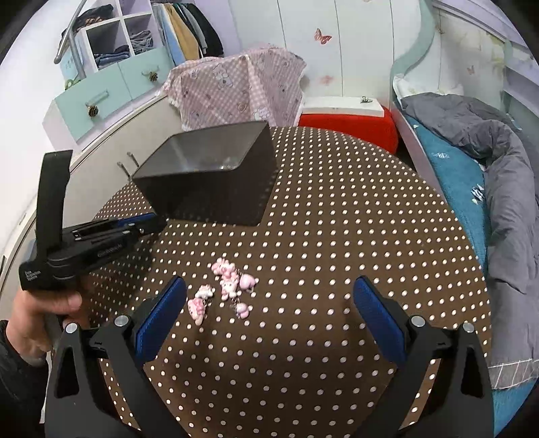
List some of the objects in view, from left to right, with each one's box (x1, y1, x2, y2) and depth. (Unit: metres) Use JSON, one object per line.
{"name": "teal drawer", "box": [119, 46, 173, 99], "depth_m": 0.691}
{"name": "black plastic box", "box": [132, 121, 277, 226], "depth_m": 0.155}
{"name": "pink checkered cloth", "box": [160, 47, 306, 131], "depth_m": 0.773}
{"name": "pink charm", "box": [188, 298, 205, 326], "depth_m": 0.147}
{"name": "pink charm", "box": [195, 285, 214, 300], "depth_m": 0.154}
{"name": "pink charm", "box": [211, 257, 228, 275], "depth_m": 0.168}
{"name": "pink charm", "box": [220, 272, 239, 301], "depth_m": 0.155}
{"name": "pink charm", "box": [235, 303, 249, 319], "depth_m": 0.139}
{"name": "pink charm", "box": [239, 274, 256, 290], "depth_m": 0.153}
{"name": "red stool", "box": [299, 107, 398, 154], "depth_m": 1.118}

